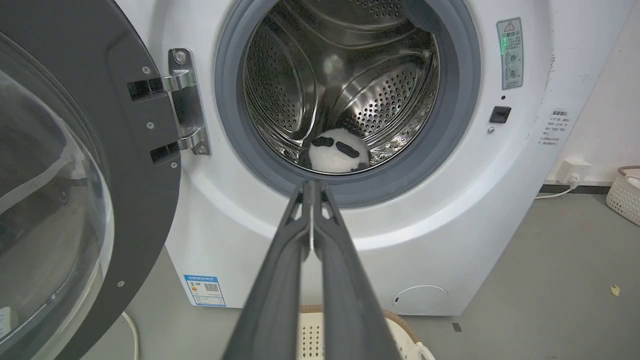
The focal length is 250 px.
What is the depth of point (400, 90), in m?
0.662
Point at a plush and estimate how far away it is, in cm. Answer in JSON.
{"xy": [338, 155], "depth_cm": 52.6}
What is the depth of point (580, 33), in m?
0.248
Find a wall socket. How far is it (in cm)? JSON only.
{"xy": [569, 170], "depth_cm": 91.3}
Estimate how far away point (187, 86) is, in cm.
31.0
